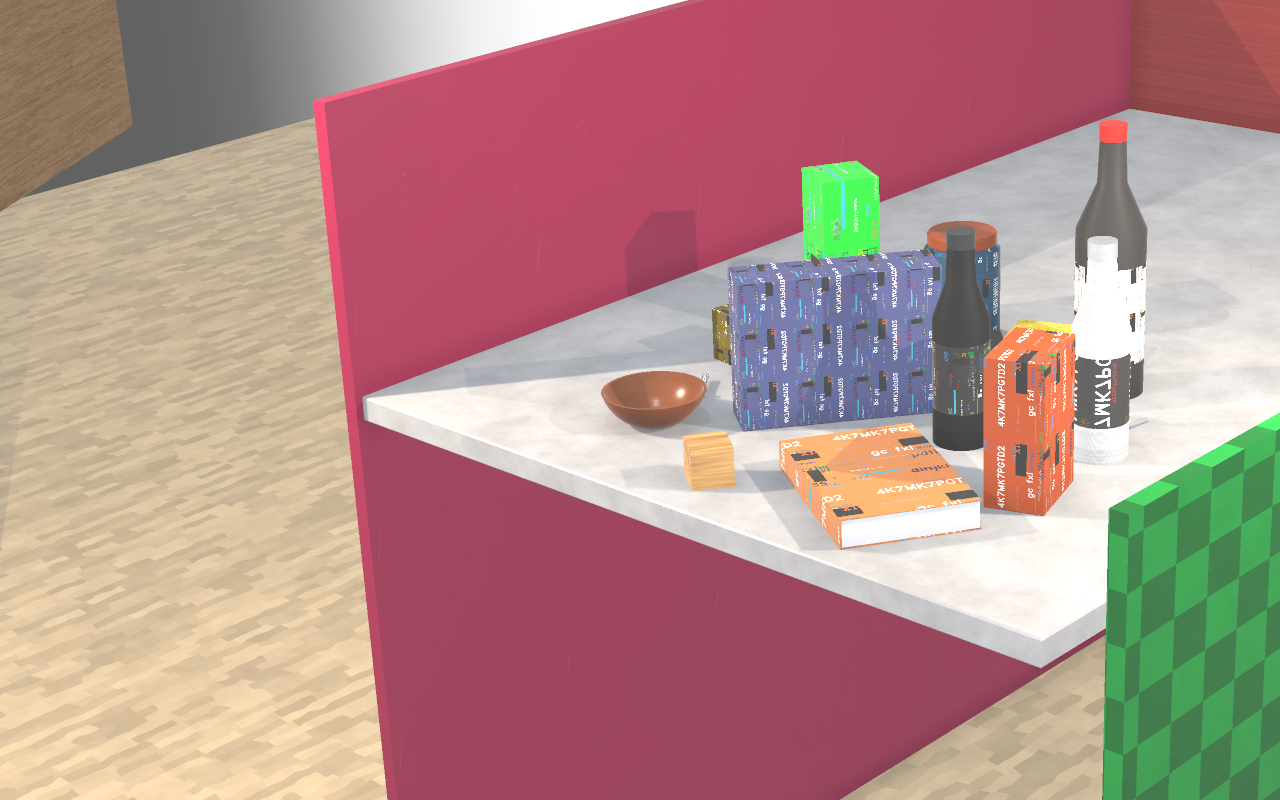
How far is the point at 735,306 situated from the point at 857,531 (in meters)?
0.352

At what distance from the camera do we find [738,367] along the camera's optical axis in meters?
2.515

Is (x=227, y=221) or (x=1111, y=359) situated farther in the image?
(x=227, y=221)

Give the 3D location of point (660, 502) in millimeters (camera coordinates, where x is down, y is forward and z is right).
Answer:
(103, 2371, 21)

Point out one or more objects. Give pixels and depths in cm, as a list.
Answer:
- bowl [654,398]: 260.8 cm

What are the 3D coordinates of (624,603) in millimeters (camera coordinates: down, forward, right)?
(268, 3095, -20)

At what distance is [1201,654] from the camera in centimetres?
207.3

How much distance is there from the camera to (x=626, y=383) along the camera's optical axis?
260.5cm

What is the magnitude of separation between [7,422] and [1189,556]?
12.082ft

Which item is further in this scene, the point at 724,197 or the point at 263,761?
the point at 263,761

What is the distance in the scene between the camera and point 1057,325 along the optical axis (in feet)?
8.894

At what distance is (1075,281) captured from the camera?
254.2 cm

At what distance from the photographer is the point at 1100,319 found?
234.8cm

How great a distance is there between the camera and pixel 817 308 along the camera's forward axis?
2492 mm

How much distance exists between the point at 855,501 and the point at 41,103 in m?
5.197

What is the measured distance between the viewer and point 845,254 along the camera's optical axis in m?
2.715

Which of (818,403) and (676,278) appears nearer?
(818,403)

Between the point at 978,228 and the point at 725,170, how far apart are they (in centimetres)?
43.7
